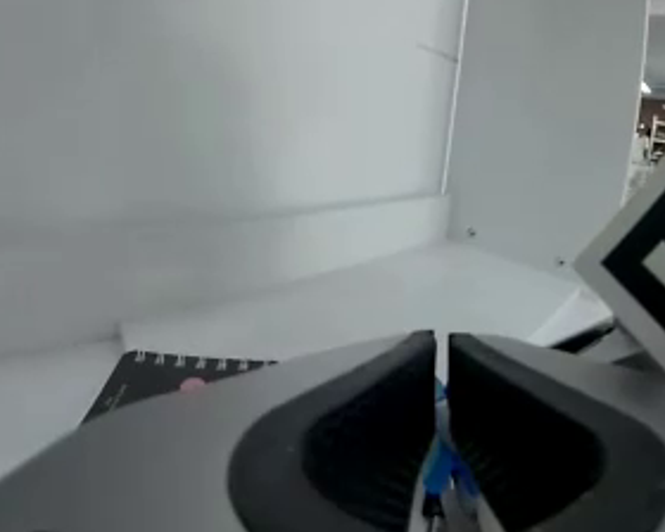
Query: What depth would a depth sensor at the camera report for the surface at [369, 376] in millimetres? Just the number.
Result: 87
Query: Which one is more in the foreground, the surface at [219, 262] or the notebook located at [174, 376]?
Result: notebook located at [174, 376]
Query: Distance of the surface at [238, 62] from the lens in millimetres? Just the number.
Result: 276
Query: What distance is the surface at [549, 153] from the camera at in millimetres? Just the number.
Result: 347
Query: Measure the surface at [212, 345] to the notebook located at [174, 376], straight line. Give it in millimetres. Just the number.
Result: 49
